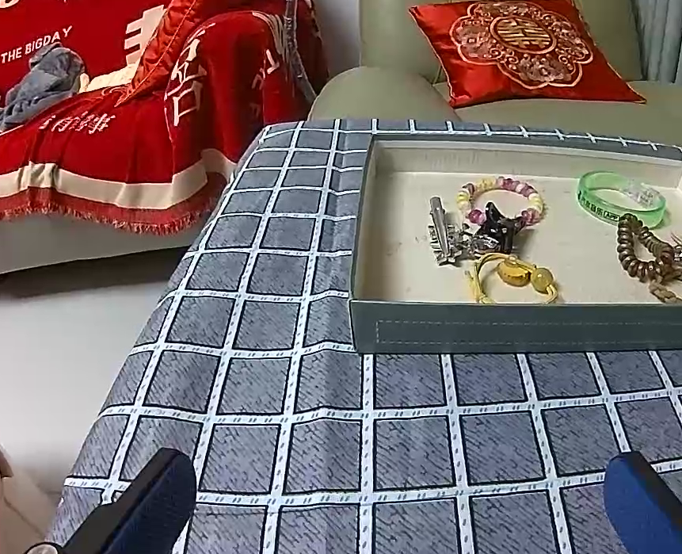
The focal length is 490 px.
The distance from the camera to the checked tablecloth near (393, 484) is 18.8 centimetres.
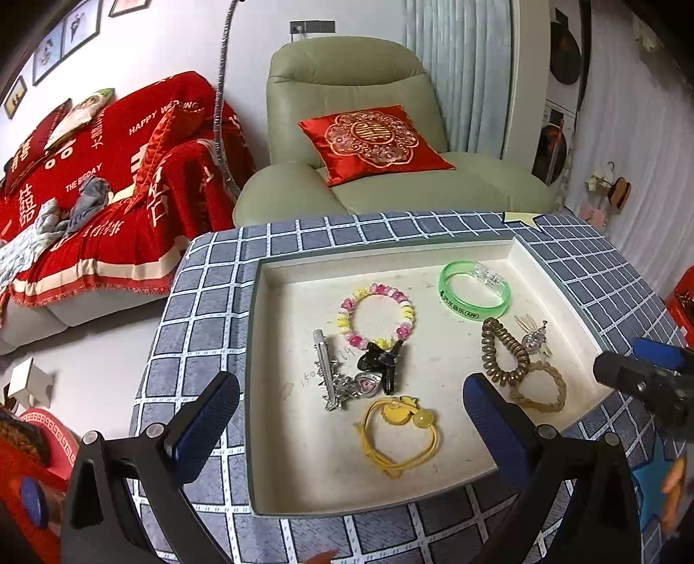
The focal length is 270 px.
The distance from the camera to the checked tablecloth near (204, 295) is 20.1 centimetres.
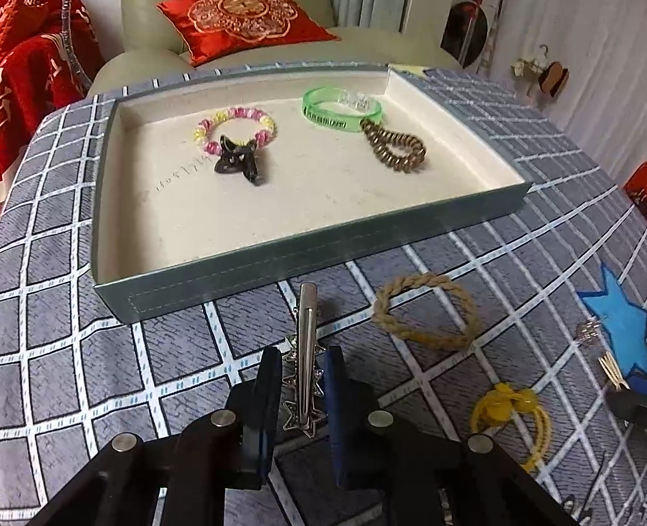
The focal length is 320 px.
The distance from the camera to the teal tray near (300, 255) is 15.3 centimetres.
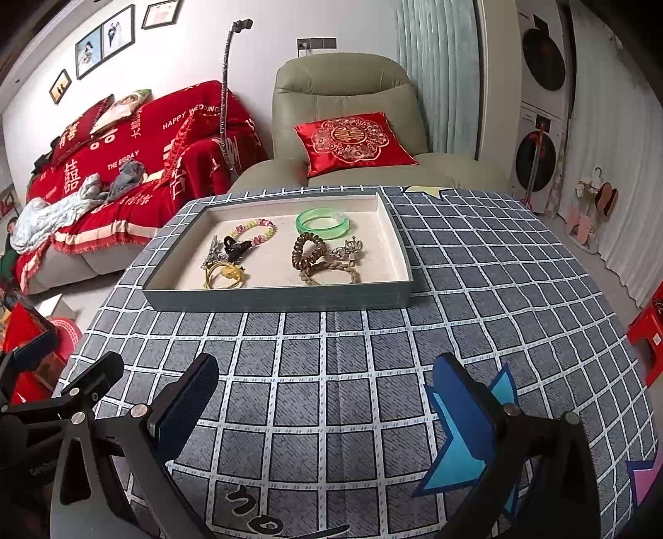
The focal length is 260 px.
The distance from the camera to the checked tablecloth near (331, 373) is 19.5 centimetres.
